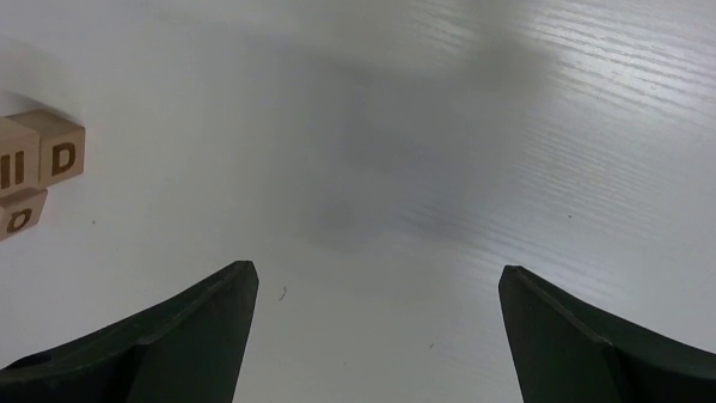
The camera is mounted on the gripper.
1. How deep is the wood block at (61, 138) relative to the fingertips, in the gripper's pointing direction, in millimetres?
112 mm.
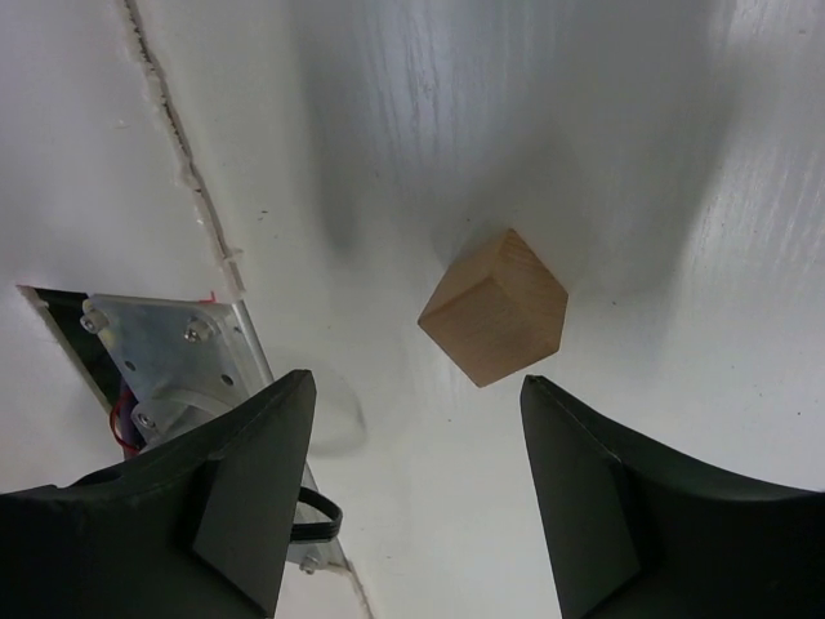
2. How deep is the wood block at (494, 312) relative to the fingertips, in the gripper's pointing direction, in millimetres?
7 mm.
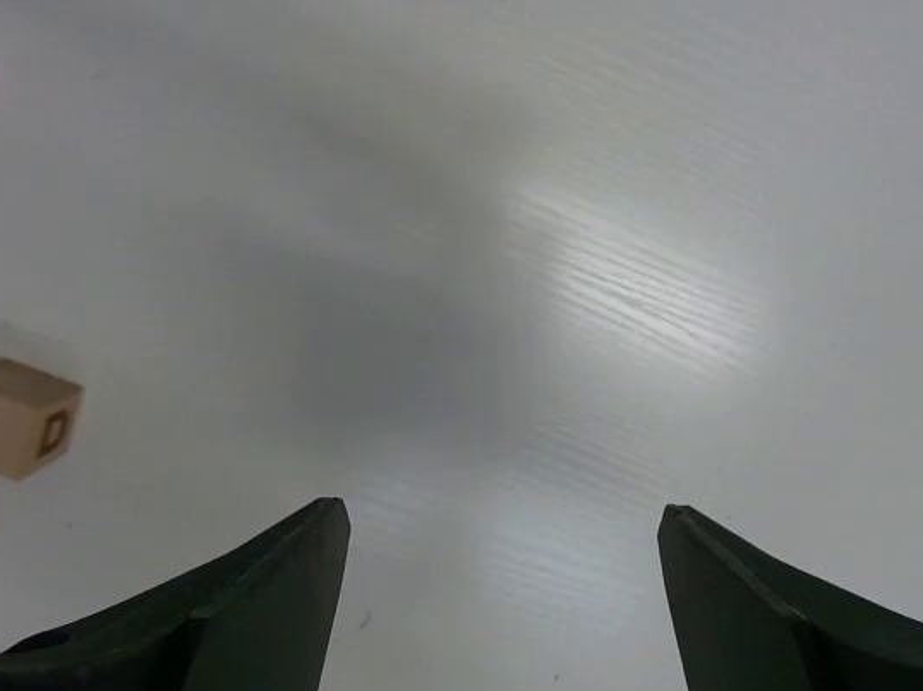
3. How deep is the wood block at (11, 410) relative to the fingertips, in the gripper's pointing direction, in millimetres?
72 mm.
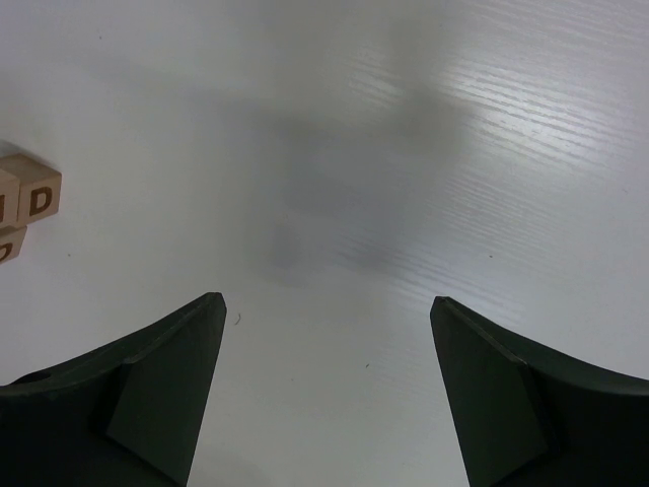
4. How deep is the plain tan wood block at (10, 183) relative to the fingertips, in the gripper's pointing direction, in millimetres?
89 mm.
